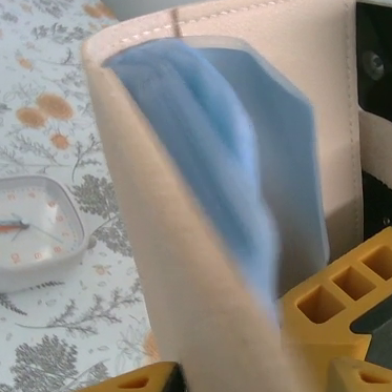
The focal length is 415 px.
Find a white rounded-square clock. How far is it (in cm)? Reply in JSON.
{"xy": [20, 242], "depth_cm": 32.8}
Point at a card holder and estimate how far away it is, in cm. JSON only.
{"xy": [156, 205], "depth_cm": 7.2}
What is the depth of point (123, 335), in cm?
37.7
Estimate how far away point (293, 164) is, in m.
0.113
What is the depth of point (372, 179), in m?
0.153
